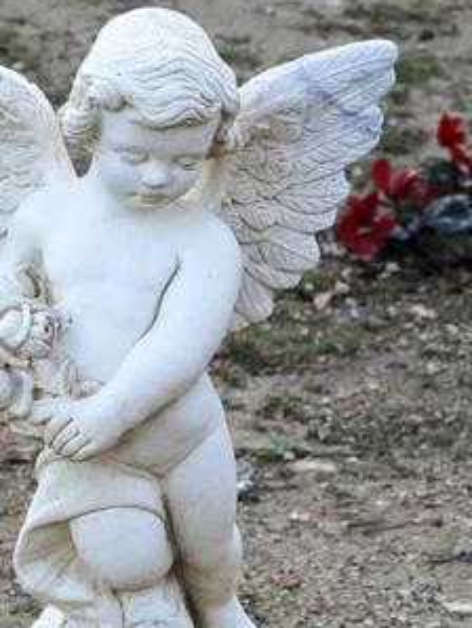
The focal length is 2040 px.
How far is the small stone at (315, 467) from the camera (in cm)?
684.4
